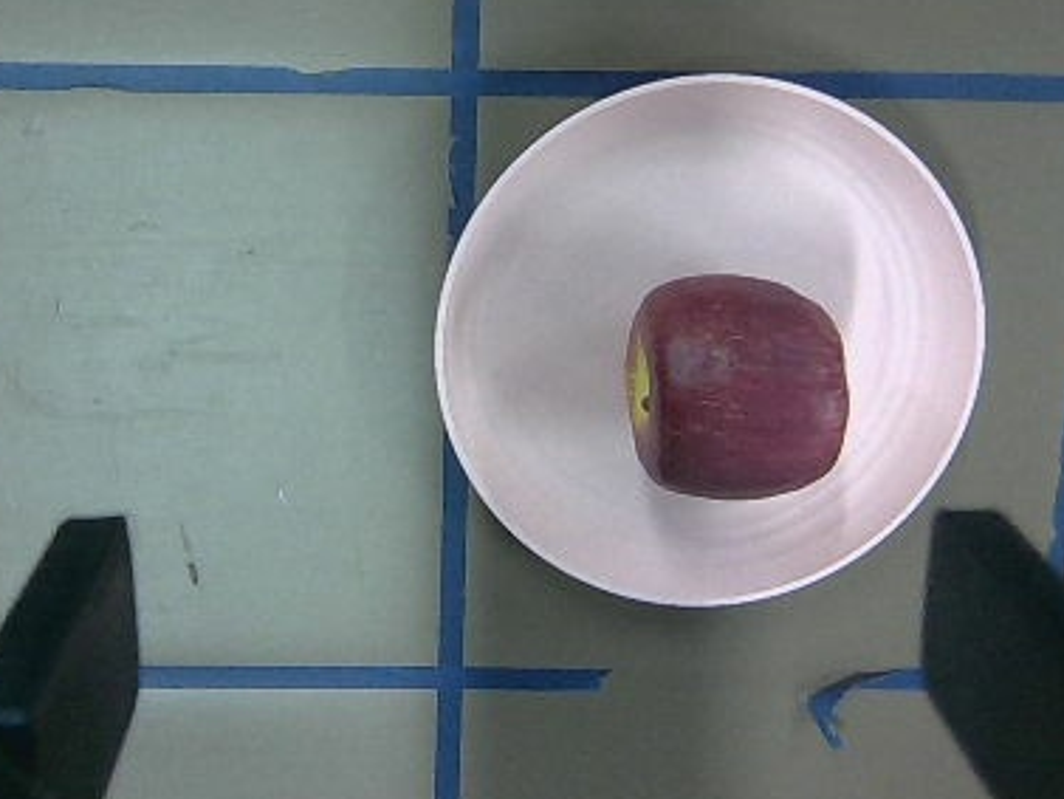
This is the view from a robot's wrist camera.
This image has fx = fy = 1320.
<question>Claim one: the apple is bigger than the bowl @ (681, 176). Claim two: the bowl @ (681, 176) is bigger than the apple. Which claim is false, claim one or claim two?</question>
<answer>claim one</answer>
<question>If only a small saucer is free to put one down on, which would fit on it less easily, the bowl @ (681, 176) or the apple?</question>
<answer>the bowl</answer>
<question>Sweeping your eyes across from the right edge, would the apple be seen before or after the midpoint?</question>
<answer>before</answer>
